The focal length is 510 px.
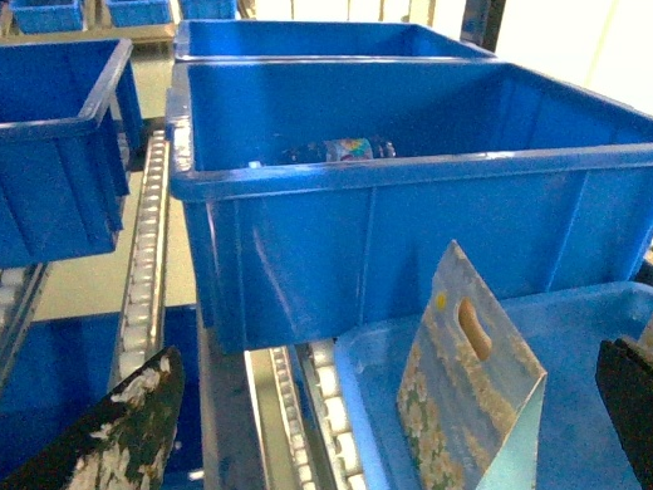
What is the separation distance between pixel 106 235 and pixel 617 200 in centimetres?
54.0

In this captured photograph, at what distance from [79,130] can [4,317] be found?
207 mm

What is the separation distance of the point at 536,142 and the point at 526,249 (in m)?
0.272

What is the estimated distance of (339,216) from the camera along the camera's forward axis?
366mm

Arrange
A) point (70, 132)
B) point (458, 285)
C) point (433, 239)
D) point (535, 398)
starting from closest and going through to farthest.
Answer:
point (535, 398), point (458, 285), point (433, 239), point (70, 132)

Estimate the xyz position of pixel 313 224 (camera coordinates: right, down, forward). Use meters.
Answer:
(-0.009, -0.015, 0.364)

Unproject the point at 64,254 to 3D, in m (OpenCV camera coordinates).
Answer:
(-0.296, 0.011, 0.586)

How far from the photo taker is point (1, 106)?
0.831m

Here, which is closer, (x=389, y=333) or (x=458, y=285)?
(x=458, y=285)

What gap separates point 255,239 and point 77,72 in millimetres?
650

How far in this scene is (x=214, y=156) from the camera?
25.31 inches

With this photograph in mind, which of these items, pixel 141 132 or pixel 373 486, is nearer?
pixel 373 486

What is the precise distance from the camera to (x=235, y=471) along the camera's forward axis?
338mm

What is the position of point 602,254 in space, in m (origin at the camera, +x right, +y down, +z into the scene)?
(0.264, 0.009, 0.470)

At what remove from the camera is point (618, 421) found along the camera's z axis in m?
0.092

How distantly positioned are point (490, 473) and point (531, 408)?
0.049m

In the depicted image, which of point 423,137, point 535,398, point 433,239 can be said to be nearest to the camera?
point 535,398

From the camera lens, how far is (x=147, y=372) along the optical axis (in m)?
0.087

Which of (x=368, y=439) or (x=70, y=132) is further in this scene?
(x=70, y=132)

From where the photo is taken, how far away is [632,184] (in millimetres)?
433

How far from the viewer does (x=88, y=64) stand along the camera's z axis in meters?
0.833

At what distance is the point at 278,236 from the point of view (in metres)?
0.363

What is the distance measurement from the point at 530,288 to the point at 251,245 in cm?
27.0
